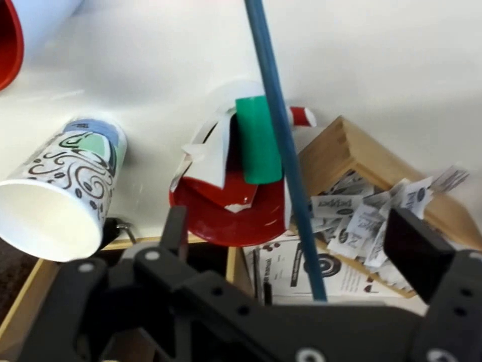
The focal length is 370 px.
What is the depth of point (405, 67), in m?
0.28
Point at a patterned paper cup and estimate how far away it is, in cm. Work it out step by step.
Position in the image: (44, 207)
Edges: (32, 254), (67, 123)
Size in pixels = √((67 - 32)² + (254 - 123)²) = 136 px
Actual size ≈ 11.4 cm
Distance = focal length · actual size / size in pixels = 370 · 11.4 / 136 = 31.0 cm
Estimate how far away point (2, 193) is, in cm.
26.7
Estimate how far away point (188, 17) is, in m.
0.28
